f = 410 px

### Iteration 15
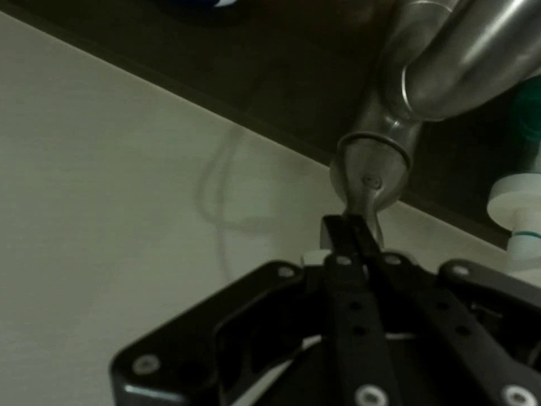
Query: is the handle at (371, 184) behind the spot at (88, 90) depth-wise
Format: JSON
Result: {"value": false}
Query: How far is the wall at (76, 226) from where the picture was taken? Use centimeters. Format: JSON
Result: {"value_cm": 34.9}
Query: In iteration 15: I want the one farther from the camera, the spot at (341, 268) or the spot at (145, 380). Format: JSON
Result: {"value": "spot at (341, 268)"}
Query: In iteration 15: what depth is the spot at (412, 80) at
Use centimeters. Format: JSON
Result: {"value_cm": 17.2}

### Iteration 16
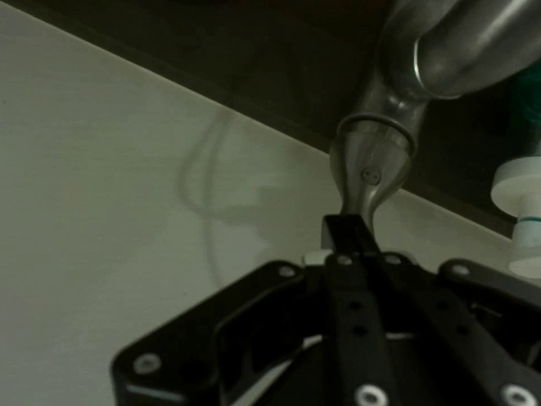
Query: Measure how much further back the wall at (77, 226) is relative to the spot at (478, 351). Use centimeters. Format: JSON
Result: {"value_cm": 24.9}
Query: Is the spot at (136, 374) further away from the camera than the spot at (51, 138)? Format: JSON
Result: {"value": false}
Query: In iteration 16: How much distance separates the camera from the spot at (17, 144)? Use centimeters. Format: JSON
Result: {"value_cm": 33.9}
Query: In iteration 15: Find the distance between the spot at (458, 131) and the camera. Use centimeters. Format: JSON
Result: {"value_cm": 36.5}
